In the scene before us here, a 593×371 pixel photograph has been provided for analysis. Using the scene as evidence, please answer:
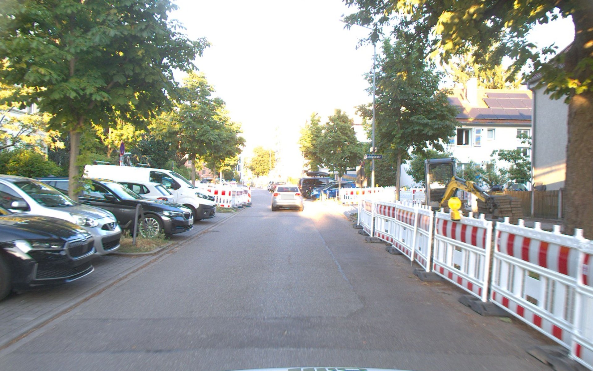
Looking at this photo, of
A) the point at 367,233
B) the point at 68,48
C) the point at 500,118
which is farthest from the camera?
the point at 500,118

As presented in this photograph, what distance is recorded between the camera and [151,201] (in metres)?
13.2

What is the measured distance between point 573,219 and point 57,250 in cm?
772

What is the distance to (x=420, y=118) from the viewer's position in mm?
21470

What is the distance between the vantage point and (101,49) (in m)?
11.4

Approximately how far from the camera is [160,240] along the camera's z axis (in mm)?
12014

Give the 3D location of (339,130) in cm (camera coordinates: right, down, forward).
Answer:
(306, -392, 3949)

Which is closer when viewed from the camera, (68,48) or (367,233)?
(68,48)

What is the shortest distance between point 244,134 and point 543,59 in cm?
3167

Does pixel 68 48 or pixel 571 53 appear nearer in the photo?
pixel 571 53

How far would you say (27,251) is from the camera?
6.09 metres

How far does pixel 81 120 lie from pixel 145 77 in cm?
174

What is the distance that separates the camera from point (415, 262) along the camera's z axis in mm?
10268

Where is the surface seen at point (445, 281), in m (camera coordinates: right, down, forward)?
(2.33, 1.52, 8.06)

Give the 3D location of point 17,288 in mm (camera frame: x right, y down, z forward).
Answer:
(-3463, 1235, 6090)

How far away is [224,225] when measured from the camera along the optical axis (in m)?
18.2

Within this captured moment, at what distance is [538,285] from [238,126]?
34.8 metres

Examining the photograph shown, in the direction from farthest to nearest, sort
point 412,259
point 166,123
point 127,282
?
point 166,123, point 412,259, point 127,282

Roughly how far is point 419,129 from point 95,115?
14.5 meters

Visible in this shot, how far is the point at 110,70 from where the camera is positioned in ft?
35.7

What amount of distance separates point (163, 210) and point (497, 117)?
1269 inches

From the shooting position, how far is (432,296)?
700cm

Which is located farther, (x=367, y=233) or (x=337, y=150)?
(x=337, y=150)
